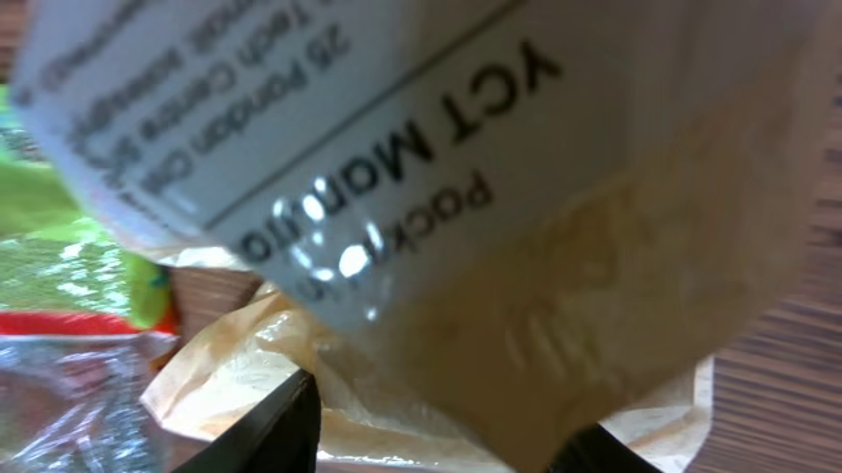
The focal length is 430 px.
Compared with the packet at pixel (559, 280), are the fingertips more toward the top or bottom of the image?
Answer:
bottom
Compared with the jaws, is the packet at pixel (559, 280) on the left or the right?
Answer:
right
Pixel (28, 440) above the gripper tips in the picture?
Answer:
no
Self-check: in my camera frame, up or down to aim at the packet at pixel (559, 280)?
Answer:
up
